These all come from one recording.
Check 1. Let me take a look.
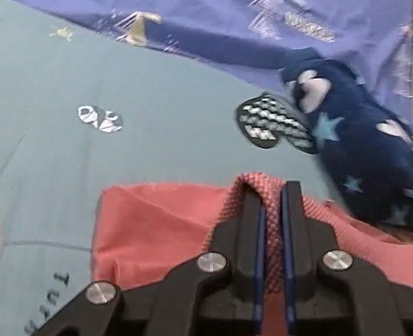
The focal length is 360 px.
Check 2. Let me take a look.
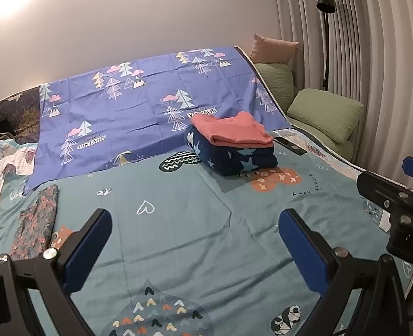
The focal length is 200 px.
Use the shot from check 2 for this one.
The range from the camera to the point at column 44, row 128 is 86.0 cm.
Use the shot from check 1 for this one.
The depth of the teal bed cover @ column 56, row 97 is 32.3 cm.
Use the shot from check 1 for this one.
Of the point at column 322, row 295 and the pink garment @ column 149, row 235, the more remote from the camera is the pink garment @ column 149, row 235.
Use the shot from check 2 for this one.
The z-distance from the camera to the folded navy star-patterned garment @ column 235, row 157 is 47.9 cm.
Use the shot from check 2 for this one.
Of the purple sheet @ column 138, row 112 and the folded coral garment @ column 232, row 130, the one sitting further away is the purple sheet.
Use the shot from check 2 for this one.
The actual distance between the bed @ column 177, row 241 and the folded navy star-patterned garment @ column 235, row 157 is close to 24.7 cm.
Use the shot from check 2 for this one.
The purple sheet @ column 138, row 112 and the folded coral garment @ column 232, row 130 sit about 61.4 cm from each other.
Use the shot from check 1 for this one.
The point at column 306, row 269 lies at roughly 8.0 cm from the camera.
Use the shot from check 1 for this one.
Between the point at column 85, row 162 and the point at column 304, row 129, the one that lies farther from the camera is the point at column 304, row 129.
